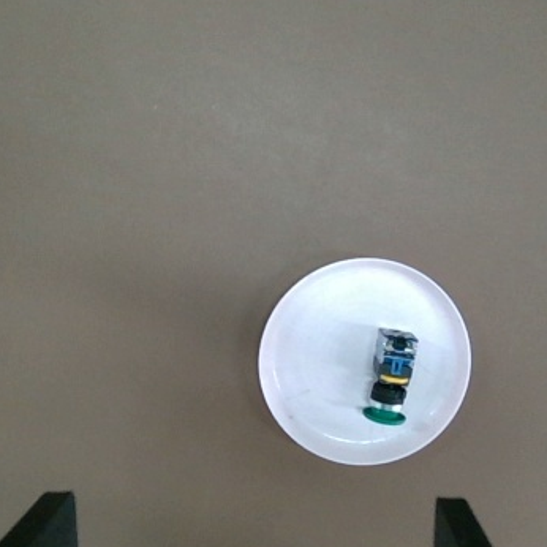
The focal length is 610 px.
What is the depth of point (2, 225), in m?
0.537
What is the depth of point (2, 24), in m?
0.517
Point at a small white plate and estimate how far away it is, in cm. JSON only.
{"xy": [316, 350], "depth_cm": 54.6}
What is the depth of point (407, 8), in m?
0.519
